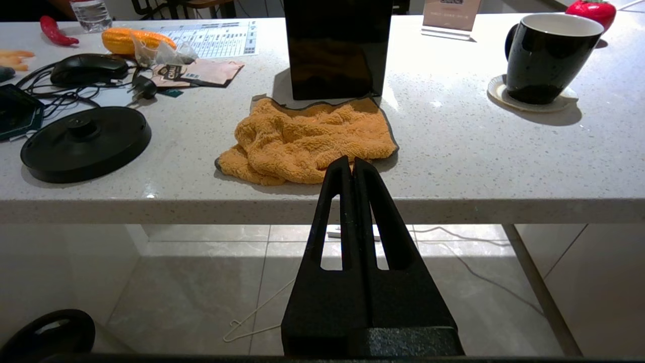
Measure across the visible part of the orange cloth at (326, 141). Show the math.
Real span ≈ 18.4 cm
Edges: (237, 141), (393, 141)
Span in the image = 393 - 237 = 156 px
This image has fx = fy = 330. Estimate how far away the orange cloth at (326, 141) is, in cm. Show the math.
Distance = focal length × real span / span in the image = 330 × 18.4 / 156 = 38.9 cm
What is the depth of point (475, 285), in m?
1.284
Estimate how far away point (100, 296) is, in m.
1.244
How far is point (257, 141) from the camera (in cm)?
35.5
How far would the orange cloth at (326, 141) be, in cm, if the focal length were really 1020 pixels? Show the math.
Distance = focal length × real span / span in the image = 1020 × 18.4 / 156 = 120.3 cm
